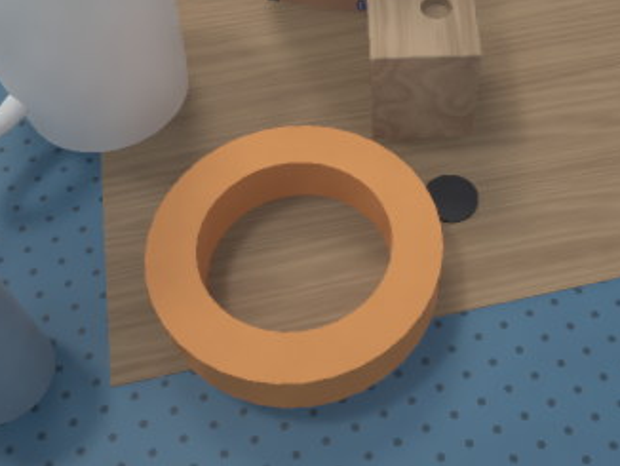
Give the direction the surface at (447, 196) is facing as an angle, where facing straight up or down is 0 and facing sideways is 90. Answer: 0°.
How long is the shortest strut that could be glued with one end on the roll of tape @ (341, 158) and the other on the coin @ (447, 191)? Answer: 0.3 cm.
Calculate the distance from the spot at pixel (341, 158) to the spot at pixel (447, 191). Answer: 5.0 cm.
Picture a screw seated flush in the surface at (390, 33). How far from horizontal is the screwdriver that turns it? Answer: 90°.
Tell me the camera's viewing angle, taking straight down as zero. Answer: 32°.
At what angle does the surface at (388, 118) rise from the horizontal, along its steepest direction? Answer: 90°.
